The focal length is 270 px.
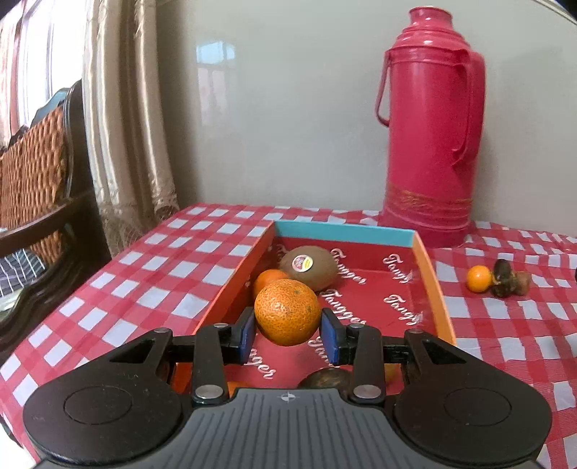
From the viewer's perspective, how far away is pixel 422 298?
0.226 meters

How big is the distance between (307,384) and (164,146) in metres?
0.559

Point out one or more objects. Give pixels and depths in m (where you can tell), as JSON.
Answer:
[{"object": "open red box", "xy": [431, 274], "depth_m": 0.209}, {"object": "kiwi", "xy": [308, 268], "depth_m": 0.260}, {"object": "curtain", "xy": [126, 119], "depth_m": 0.455}, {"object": "wicker chair", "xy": [34, 170]}, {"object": "dark fruit", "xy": [326, 379], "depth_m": 0.161}, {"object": "tall red thermos", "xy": [431, 144], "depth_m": 0.295}]

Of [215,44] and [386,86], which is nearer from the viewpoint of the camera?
[386,86]

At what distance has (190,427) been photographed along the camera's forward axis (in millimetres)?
46

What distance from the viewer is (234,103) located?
493 millimetres

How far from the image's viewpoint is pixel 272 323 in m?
0.131

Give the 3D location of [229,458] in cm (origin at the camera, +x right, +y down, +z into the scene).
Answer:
(-1.1, 4.0, 3.9)

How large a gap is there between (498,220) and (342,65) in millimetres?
439

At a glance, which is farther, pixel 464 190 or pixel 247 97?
pixel 247 97

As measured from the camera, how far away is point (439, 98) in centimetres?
26.0

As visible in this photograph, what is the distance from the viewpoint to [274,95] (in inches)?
18.30

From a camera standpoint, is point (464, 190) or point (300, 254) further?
point (464, 190)

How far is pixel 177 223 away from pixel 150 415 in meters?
0.472

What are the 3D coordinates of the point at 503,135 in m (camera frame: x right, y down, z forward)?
(0.413, -0.219, 0.358)

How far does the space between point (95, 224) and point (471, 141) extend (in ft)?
2.615

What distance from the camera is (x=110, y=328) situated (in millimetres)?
236

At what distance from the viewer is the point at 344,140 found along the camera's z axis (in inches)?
18.53
